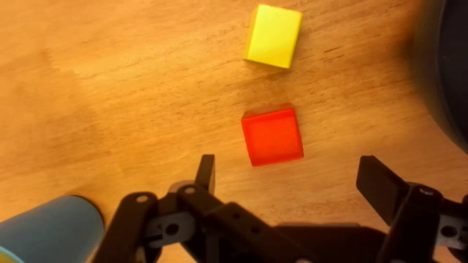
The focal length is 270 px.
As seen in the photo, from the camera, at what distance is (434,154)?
20.2 cm

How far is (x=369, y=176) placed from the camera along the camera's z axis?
14.6 centimetres

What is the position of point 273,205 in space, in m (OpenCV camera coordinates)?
(0.032, 0.061, 0.227)

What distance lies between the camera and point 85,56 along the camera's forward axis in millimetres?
213

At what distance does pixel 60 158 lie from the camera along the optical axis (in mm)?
238

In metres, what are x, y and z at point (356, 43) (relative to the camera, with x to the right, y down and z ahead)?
(0.085, -0.063, 0.189)

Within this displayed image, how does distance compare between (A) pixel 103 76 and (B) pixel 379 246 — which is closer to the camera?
(B) pixel 379 246

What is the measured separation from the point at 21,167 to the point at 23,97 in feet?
0.214

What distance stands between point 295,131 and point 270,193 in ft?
0.226

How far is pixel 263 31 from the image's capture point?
0.168 m

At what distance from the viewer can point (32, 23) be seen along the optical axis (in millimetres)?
211

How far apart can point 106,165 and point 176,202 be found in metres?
0.150

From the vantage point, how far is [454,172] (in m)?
0.203

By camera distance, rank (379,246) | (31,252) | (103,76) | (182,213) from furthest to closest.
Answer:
1. (103,76)
2. (31,252)
3. (182,213)
4. (379,246)

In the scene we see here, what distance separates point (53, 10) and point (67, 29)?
0.67 inches

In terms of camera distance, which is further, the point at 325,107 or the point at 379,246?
the point at 325,107

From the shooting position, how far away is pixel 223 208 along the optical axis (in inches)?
3.76
